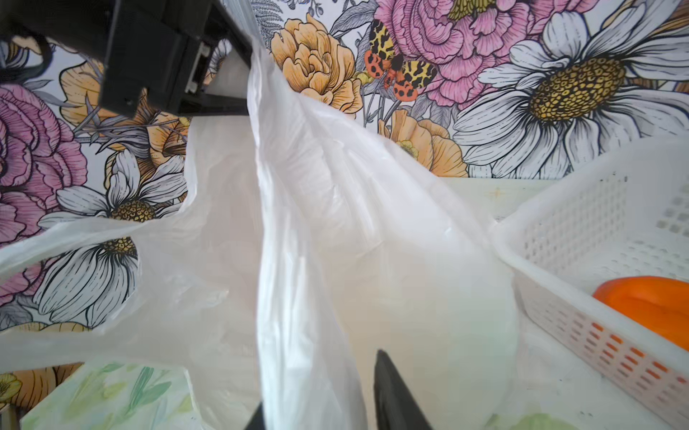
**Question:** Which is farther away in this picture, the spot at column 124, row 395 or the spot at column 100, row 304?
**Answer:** the spot at column 100, row 304

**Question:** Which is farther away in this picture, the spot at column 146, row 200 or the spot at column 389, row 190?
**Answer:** the spot at column 146, row 200

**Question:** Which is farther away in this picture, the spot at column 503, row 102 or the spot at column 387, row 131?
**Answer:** the spot at column 387, row 131

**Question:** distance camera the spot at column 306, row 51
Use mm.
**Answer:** 571 millimetres

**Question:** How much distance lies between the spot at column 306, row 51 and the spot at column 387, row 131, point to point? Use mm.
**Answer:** 261 millimetres

